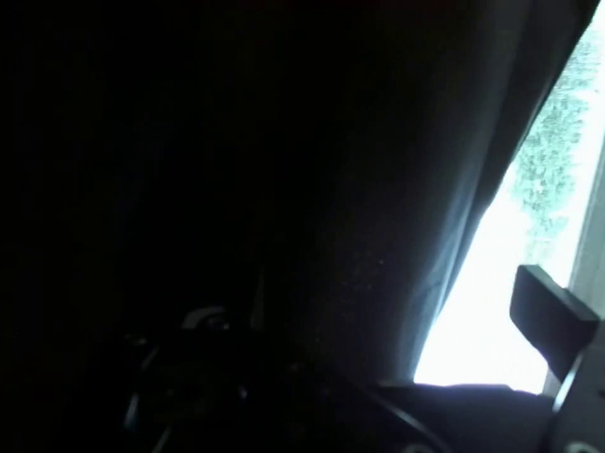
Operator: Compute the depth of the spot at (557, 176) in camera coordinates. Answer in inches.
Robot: 14 in.
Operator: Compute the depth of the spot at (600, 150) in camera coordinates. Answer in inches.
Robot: 14 in.
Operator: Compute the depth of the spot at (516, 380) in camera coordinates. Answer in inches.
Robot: 16 in.
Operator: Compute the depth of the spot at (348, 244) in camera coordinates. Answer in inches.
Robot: 7 in.
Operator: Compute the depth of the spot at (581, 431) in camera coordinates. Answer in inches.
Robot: 3 in.
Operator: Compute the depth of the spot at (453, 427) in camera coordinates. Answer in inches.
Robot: 3 in.
